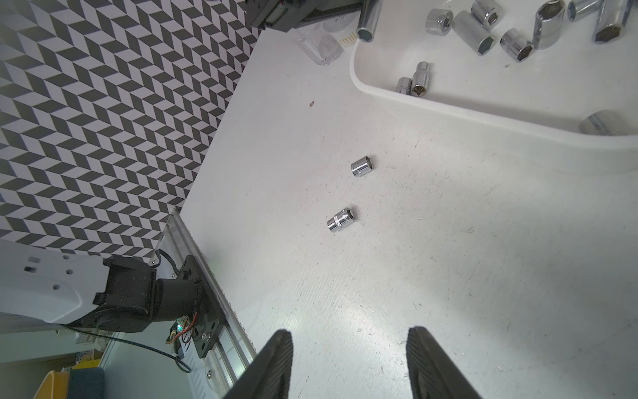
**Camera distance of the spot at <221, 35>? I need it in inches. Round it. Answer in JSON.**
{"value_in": 21}

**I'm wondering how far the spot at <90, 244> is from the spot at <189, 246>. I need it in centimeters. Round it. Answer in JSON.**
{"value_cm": 26}

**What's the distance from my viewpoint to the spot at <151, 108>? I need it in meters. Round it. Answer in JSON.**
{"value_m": 0.49}

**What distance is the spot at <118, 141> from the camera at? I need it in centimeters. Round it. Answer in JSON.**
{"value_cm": 47}

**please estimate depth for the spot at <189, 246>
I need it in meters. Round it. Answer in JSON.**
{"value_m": 0.46}

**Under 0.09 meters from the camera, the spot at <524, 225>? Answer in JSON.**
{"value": false}

